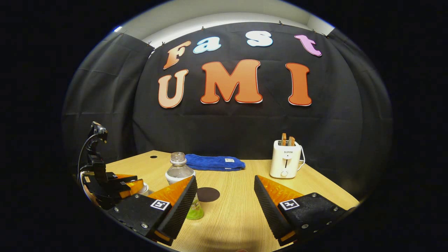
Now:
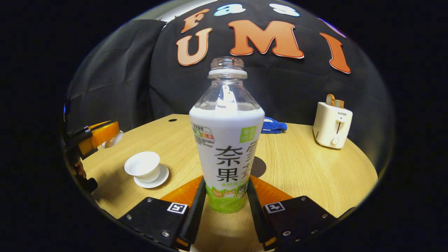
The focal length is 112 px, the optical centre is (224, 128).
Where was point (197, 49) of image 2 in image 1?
[175, 93]
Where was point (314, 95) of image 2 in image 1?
[272, 134]
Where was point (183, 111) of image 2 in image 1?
[161, 149]
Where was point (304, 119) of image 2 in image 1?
[264, 155]
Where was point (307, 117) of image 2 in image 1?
[267, 153]
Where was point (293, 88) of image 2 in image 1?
[252, 131]
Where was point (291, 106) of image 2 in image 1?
[250, 146]
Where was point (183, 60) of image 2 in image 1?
[162, 102]
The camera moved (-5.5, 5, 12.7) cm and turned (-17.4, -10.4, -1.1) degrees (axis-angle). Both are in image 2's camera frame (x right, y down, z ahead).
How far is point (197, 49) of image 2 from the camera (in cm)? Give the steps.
Same point in image 1: (175, 93)
Lens distortion: too large to triangulate
Depth by eye ≈ 47.2 cm
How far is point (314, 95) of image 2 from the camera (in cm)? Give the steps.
Same point in image 1: (272, 134)
Lens distortion: too large to triangulate
Depth by eye ≈ 36.3 cm
